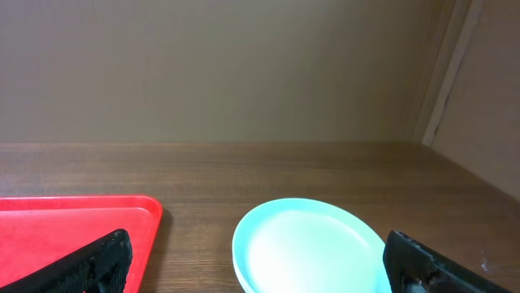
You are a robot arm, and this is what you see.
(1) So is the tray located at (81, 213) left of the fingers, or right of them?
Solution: Looks like left.
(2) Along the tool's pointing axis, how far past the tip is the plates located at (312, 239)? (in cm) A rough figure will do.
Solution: The plates located at (312, 239): 19 centimeters.
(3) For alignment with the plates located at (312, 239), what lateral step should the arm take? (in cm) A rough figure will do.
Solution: 7 centimeters right, more or less.
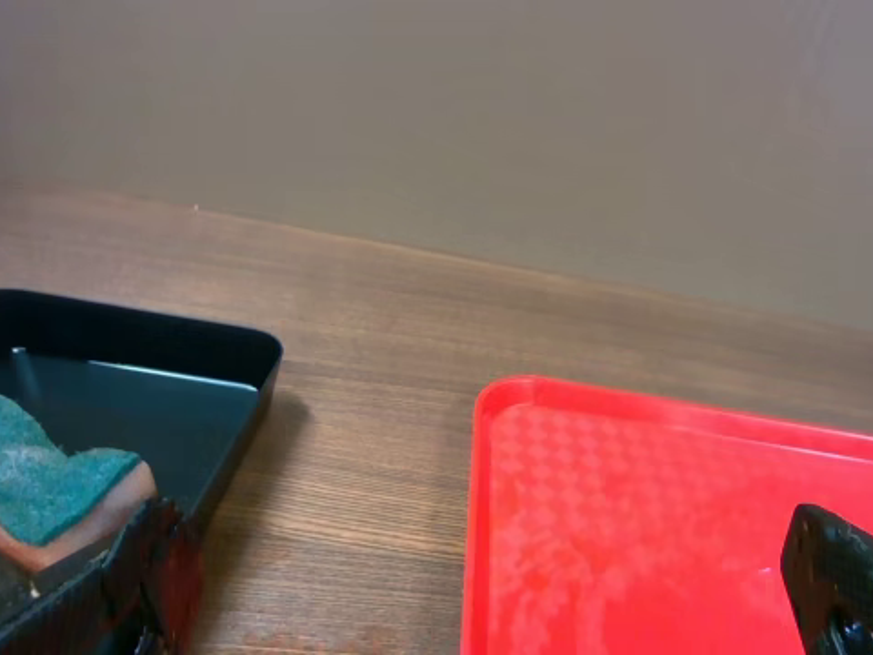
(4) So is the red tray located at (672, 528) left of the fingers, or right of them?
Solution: Looks like right.
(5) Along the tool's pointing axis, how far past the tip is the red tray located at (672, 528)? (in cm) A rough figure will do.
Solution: The red tray located at (672, 528): 19 centimeters.
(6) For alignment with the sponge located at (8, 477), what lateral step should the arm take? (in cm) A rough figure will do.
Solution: 20 centimeters left, more or less.
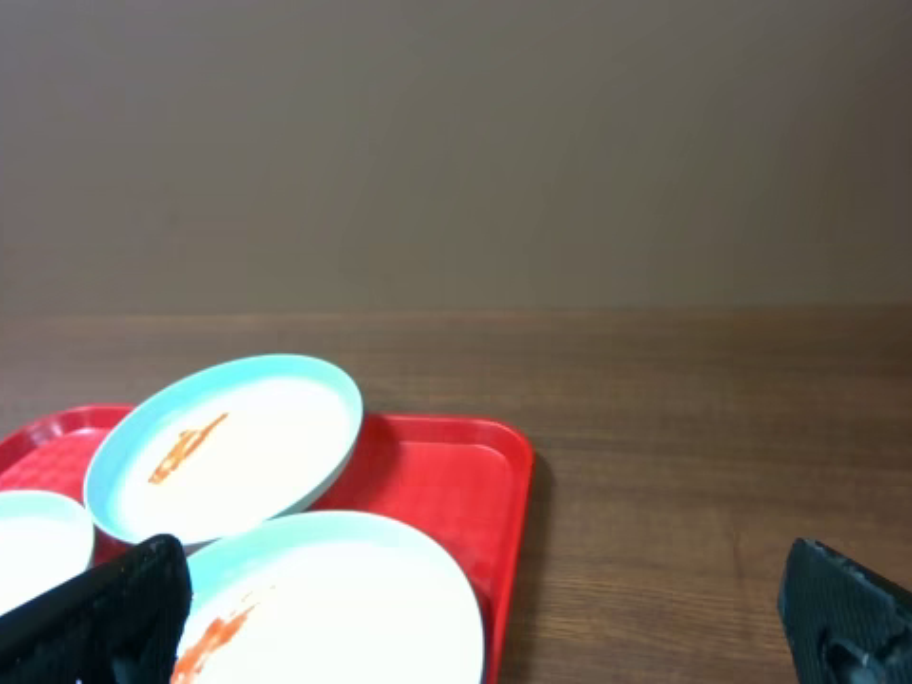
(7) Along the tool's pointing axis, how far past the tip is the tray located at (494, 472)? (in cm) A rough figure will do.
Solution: The tray located at (494, 472): 26 centimeters.
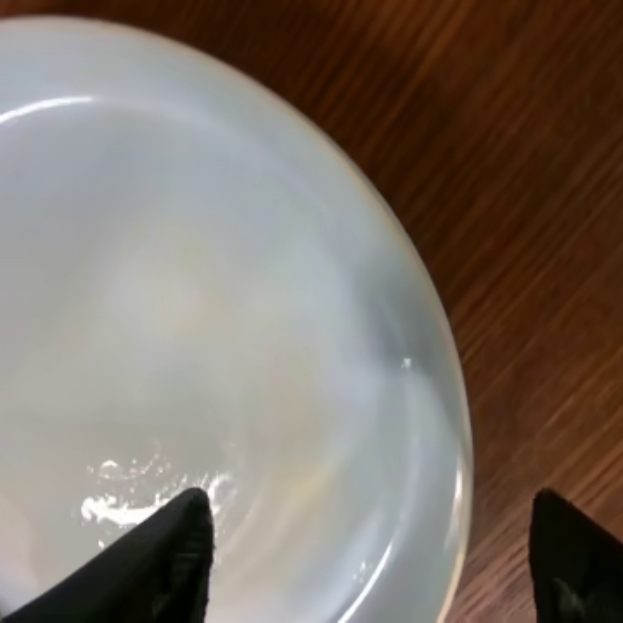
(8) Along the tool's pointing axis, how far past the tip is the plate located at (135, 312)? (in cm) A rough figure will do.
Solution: The plate located at (135, 312): 6 centimeters.
